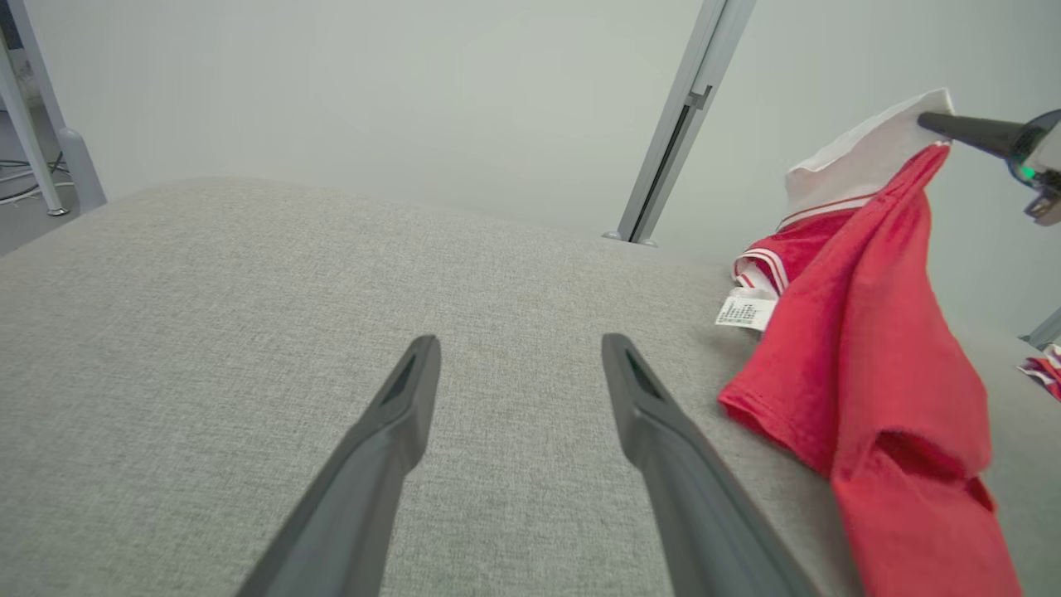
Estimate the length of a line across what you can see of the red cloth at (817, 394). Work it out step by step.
Real size ≈ 12.8 cm
Edge pixels: (727, 409), (974, 370)
Size in the image = √((974 - 727)² + (409 - 370)²) = 250 px
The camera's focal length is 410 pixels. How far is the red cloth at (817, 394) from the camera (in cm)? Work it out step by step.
Distance from the camera = focal length × real size / size in the image = 410 × 12.8 / 250 = 21.0 cm
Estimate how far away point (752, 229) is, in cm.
76.0
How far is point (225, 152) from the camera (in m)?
0.68
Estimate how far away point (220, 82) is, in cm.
61.4
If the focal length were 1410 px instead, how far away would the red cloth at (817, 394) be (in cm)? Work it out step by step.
Distance from the camera = focal length × real size / size in the image = 1410 × 12.8 / 250 = 72.2 cm
